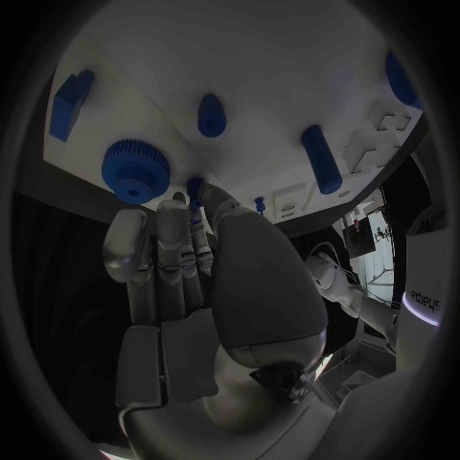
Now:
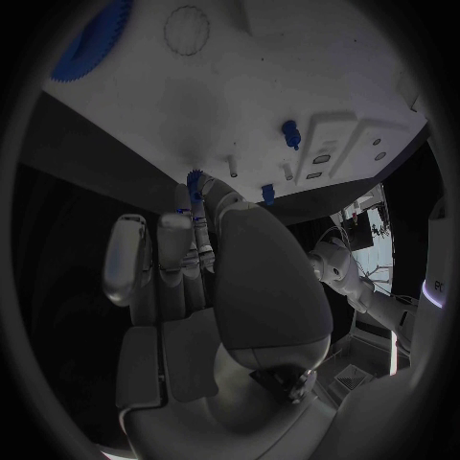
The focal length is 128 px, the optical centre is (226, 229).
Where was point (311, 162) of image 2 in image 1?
[281, 210]
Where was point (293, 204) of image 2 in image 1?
[283, 227]
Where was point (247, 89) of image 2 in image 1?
[229, 192]
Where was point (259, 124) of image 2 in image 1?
[239, 201]
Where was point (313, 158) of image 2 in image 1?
[282, 208]
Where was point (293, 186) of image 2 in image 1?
[276, 219]
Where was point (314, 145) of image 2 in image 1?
[279, 204]
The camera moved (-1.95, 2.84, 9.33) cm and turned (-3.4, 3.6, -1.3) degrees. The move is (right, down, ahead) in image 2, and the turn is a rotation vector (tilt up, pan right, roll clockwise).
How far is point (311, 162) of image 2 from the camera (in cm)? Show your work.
Same point in image 1: (281, 210)
Lens distortion: too large to triangulate
Depth ≈ 13.2 cm
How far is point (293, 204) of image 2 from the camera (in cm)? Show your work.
Same point in image 1: (283, 227)
Lens distortion: too large to triangulate
Depth ≈ 31.5 cm
